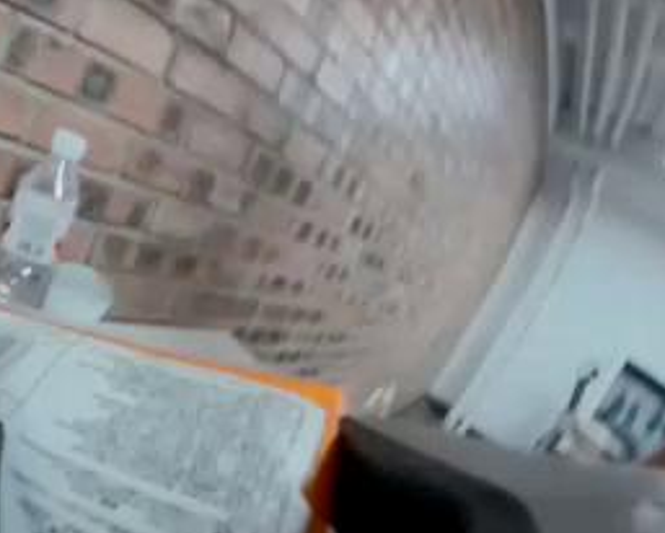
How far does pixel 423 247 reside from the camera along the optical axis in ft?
4.614

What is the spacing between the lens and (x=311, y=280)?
0.890m

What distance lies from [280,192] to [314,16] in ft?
0.909

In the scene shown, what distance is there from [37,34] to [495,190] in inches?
78.96

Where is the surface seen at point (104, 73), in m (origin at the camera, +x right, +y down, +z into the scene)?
(-0.212, -0.200, 0.318)

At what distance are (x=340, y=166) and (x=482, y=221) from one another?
1.436m

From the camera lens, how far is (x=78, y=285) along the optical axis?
34.3 cm

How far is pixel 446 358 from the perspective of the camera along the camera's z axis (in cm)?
291.4

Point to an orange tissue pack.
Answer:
[161, 513]

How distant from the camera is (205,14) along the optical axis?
15.11 inches

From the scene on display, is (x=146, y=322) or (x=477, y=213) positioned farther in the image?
(x=477, y=213)

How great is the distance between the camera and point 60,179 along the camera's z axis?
28.1 cm

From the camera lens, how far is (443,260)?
5.651 ft

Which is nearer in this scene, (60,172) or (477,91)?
(60,172)

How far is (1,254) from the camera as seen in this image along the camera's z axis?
263 millimetres

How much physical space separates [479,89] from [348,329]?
0.829 metres

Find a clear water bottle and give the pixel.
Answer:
(42,223)

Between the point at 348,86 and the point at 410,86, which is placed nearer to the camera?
the point at 348,86

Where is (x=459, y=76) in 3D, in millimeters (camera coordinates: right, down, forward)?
(365, -485, 1054)
